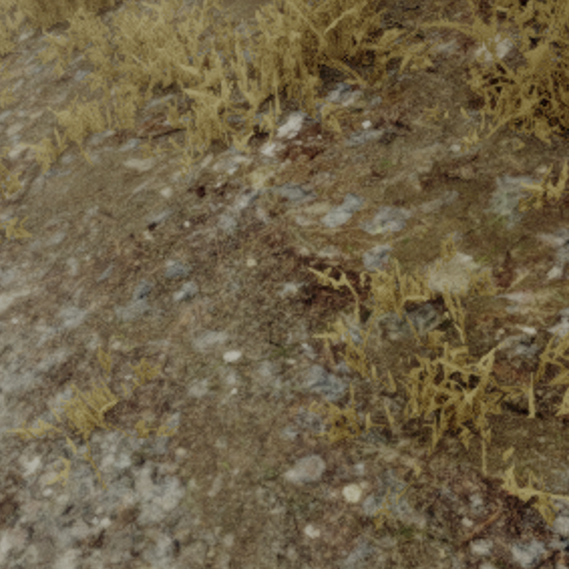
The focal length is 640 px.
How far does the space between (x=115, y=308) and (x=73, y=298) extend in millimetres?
172

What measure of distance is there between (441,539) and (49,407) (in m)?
0.99

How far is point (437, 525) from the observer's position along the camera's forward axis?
1.21 m

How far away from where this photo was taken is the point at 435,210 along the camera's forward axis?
180 centimetres

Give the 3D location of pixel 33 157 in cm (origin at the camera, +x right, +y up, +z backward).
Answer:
(-102, 51, -256)

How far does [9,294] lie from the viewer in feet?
6.47

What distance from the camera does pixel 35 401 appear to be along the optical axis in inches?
63.8

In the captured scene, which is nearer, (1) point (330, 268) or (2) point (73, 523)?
(2) point (73, 523)

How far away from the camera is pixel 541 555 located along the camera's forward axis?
3.75 ft

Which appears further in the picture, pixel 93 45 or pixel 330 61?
pixel 93 45

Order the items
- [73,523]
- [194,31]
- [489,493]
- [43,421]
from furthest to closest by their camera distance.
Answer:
1. [194,31]
2. [43,421]
3. [73,523]
4. [489,493]

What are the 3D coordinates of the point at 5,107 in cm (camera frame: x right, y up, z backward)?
(-131, 83, -296)

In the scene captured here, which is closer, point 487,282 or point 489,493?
point 489,493

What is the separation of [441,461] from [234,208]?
1017 millimetres

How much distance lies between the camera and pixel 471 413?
132cm

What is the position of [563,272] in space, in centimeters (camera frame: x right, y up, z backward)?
(58, 1, -157)

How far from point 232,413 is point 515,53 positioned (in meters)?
1.42

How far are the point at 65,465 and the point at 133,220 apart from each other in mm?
920

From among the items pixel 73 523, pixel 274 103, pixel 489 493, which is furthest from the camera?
pixel 274 103

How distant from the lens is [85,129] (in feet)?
8.53

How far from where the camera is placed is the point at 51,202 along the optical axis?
2293 mm

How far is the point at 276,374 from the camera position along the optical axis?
152 centimetres

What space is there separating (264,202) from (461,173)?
1.71 feet
